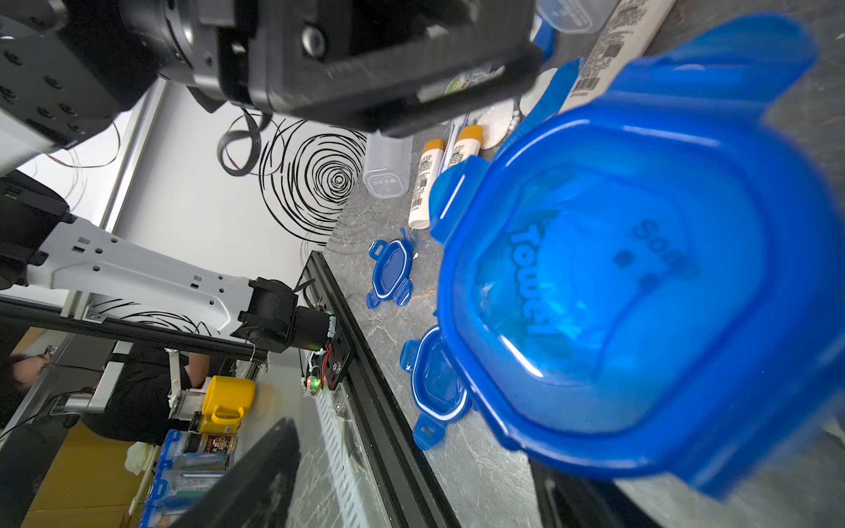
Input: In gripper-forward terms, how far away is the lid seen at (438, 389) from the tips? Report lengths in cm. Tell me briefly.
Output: 14 centimeters from the fingertips.
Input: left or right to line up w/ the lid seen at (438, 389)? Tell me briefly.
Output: Right, as far as I can tell.
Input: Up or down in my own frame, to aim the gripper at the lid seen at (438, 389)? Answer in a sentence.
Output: It's down in the gripper's frame.
